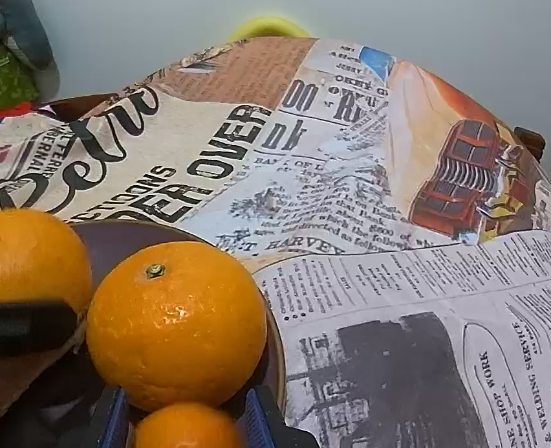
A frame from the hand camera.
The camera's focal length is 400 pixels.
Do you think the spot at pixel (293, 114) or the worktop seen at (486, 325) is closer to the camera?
the worktop seen at (486, 325)
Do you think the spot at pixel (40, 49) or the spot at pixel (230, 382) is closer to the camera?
the spot at pixel (230, 382)
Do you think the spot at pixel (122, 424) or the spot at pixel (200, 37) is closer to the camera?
the spot at pixel (122, 424)
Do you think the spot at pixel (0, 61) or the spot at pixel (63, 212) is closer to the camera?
the spot at pixel (63, 212)
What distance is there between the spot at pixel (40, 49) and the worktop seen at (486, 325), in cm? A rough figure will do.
167 cm
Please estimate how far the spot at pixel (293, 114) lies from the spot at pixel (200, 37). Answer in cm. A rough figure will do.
108 cm
